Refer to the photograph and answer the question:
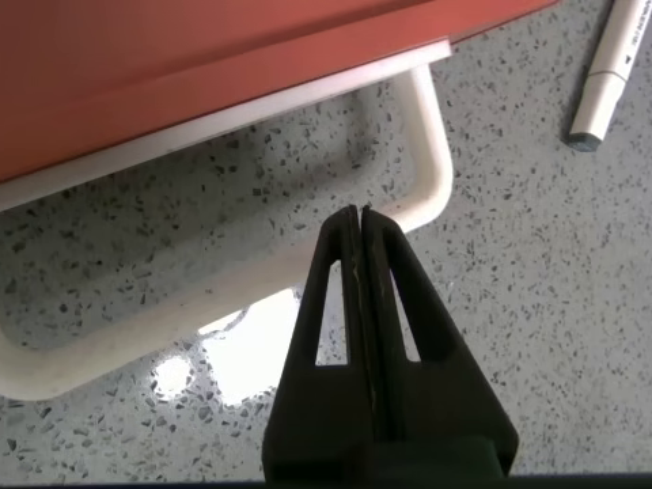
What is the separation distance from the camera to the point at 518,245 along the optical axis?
0.22m

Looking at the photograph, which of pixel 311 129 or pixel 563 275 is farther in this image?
pixel 563 275

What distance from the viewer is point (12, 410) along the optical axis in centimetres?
14.5

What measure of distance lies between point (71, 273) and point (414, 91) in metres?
0.13

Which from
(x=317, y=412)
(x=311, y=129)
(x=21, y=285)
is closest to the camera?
(x=317, y=412)

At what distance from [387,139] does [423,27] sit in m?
0.09

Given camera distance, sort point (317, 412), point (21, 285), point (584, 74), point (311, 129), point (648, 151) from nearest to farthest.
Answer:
1. point (317, 412)
2. point (21, 285)
3. point (311, 129)
4. point (584, 74)
5. point (648, 151)

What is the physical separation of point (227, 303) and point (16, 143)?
0.231 feet

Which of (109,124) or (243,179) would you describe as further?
(243,179)

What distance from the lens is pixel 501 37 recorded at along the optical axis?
0.20m

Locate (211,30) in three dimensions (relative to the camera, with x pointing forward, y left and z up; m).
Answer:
(0.082, 0.022, 0.040)

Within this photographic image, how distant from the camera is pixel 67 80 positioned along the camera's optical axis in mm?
74

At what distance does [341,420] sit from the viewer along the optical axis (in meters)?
0.07

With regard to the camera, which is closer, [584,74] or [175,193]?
[175,193]

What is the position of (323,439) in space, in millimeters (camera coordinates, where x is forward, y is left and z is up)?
(66, 0, -29)

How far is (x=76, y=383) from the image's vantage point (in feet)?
0.37

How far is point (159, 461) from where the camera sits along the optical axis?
16.7 cm

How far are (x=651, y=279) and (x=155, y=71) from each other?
304 millimetres

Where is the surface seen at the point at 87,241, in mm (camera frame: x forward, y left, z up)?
(146, 80, 1)

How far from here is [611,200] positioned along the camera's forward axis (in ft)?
0.81

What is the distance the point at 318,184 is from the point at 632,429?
271 mm

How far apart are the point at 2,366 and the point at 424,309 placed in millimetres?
101

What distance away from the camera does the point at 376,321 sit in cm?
8.7
